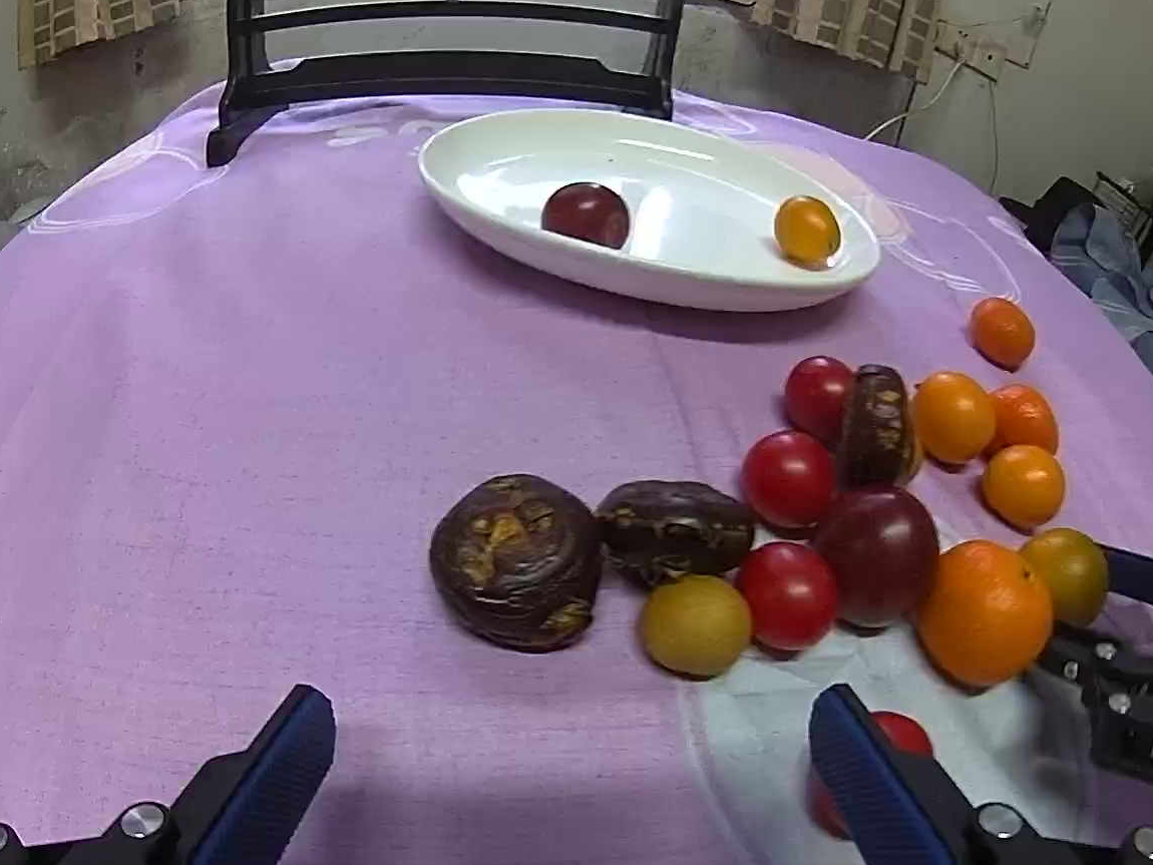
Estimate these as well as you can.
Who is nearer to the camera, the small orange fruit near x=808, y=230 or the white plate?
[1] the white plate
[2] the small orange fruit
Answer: 1
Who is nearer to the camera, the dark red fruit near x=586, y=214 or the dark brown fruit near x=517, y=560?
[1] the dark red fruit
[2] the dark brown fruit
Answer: 2
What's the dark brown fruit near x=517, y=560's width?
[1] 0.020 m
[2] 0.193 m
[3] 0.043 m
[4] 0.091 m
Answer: 3
